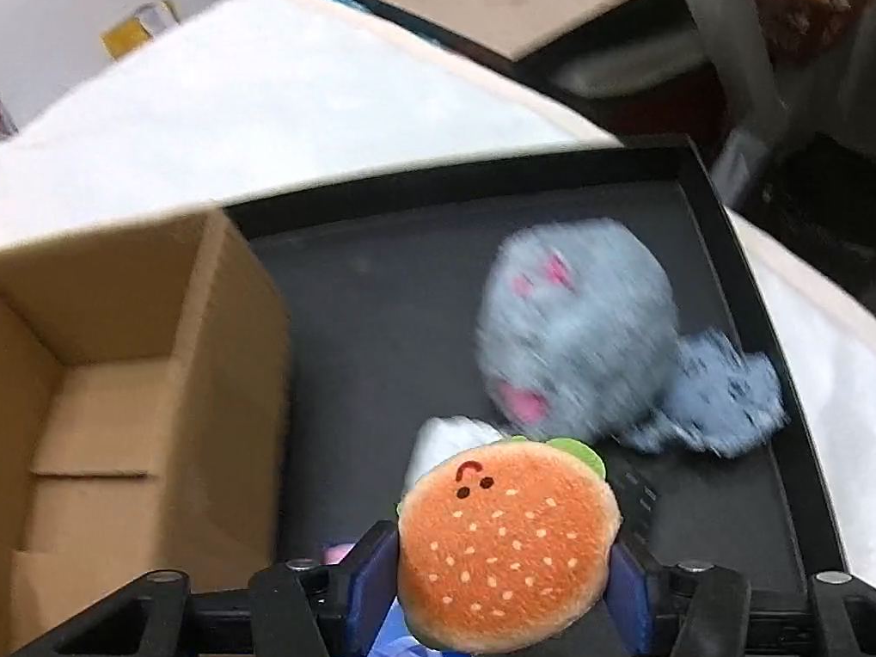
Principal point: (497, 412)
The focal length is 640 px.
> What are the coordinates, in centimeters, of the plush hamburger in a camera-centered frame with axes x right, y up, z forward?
(0.1, -3.1, 11.7)
